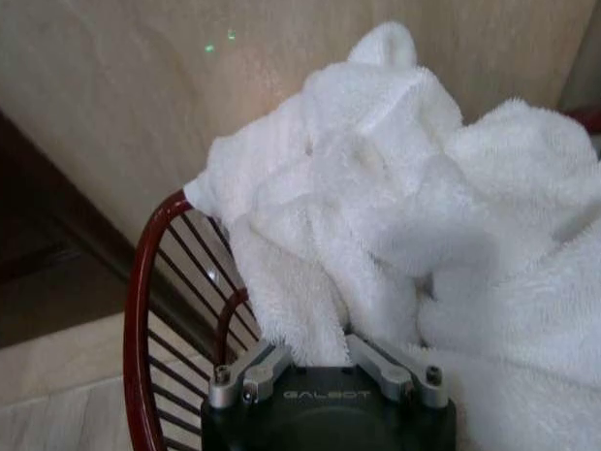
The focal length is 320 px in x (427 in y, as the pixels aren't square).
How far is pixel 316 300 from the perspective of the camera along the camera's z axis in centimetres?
17.8

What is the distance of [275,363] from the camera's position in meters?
0.15

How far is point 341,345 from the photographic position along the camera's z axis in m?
0.17

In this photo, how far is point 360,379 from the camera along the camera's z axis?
0.466 feet

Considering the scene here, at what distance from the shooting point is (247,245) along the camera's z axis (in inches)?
7.79

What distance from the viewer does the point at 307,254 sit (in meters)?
0.19

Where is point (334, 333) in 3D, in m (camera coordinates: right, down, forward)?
(0.019, 0.044, 0.172)

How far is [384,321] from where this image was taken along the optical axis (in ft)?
0.57

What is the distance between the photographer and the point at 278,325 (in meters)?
0.17

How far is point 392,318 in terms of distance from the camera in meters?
0.17
